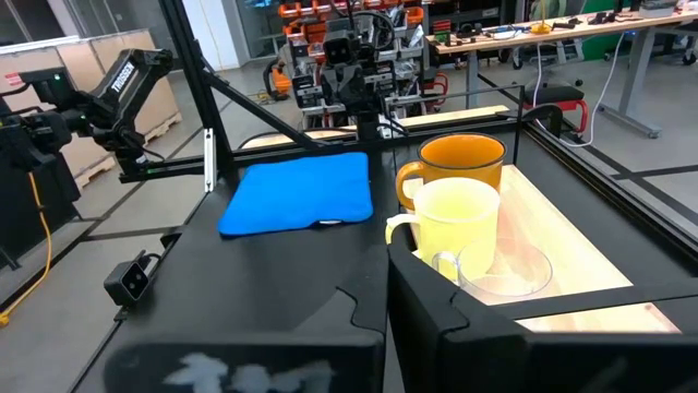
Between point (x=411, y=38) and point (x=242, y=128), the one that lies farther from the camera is point (x=242, y=128).
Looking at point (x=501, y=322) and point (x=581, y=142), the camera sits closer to point (x=501, y=322).
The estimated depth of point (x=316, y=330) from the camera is 0.06 meters.
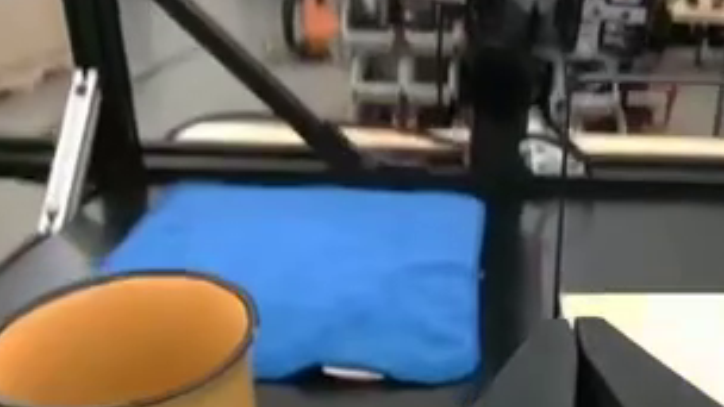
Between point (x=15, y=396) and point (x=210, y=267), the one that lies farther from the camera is point (x=210, y=267).
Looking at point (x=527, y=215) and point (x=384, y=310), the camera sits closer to point (x=384, y=310).
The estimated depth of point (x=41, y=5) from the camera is 4.16 meters.
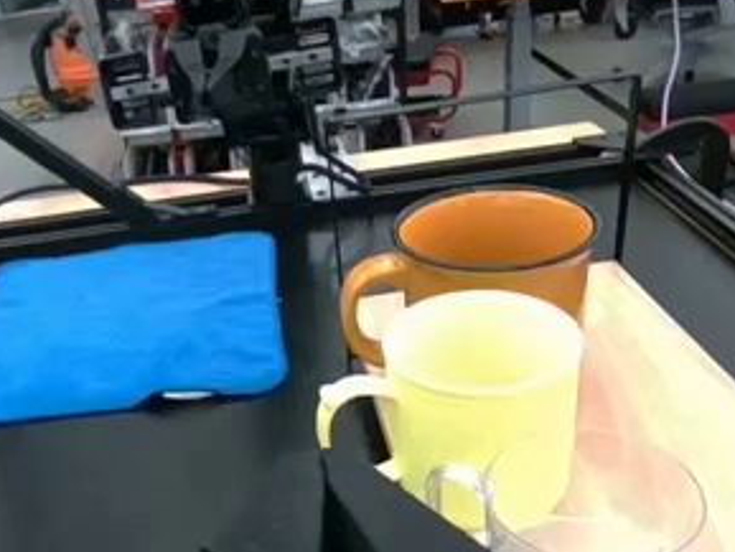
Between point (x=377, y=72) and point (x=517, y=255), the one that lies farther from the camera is point (x=377, y=72).
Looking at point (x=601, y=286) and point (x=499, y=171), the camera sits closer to point (x=601, y=286).
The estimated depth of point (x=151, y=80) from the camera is 2.37 meters.
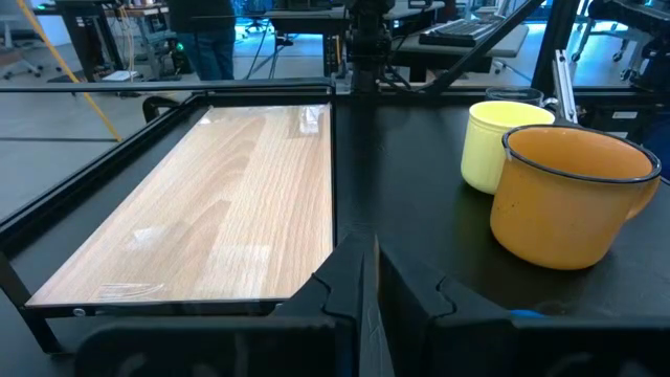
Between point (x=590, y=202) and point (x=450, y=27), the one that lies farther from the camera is point (x=450, y=27).
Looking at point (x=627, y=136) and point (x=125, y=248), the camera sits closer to point (x=125, y=248).
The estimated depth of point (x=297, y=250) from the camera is 0.26 meters.
